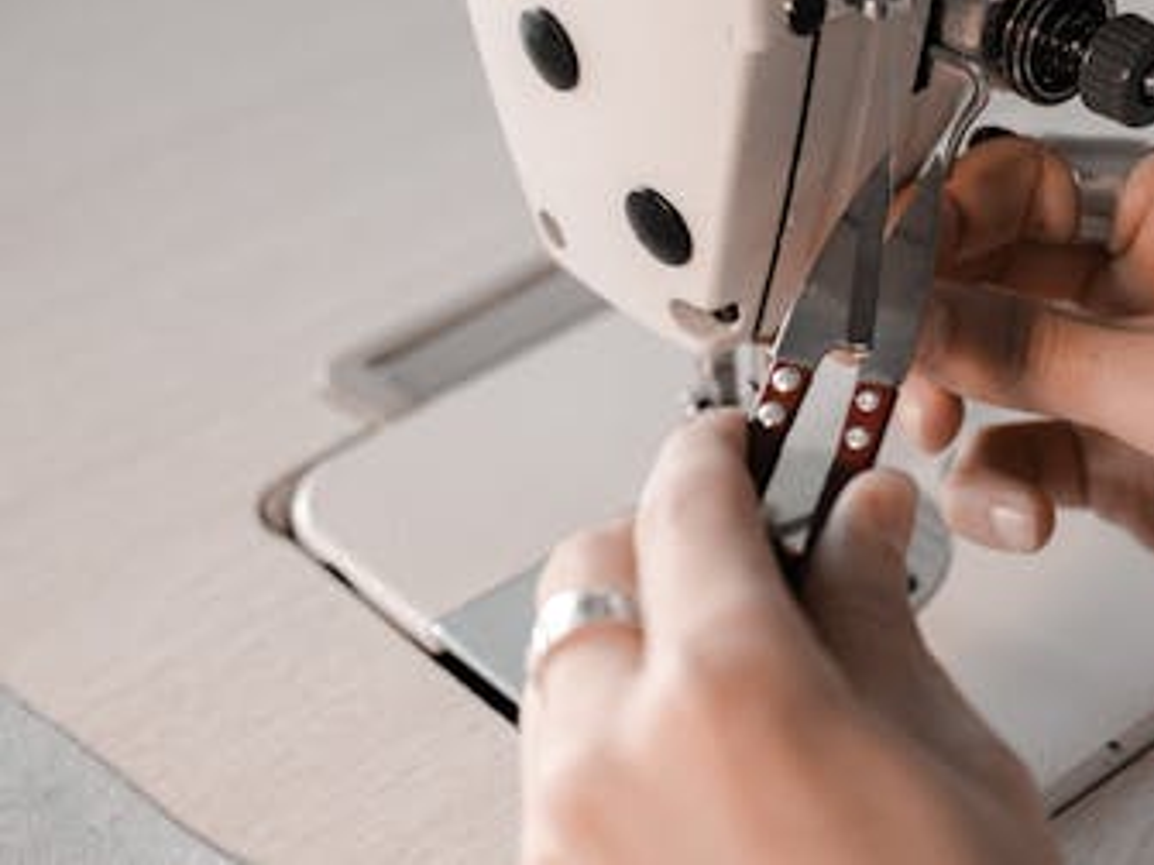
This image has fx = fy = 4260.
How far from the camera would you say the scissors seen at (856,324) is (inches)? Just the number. 34.0
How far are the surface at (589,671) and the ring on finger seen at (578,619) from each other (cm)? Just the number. 1.2
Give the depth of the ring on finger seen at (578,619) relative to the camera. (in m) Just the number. 0.778
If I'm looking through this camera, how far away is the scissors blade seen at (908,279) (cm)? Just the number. 86.4
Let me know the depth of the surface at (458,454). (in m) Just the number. 0.995
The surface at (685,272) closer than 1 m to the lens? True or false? true
